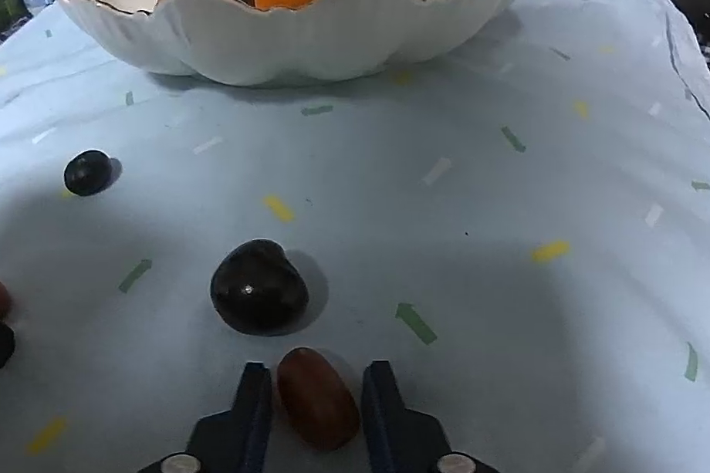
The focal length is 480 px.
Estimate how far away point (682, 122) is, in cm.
20.8
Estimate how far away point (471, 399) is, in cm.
12.1
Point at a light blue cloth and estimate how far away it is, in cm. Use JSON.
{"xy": [628, 295], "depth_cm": 13.8}
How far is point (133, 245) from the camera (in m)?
0.164
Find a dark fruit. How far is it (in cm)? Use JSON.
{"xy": [260, 292], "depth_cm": 12.9}
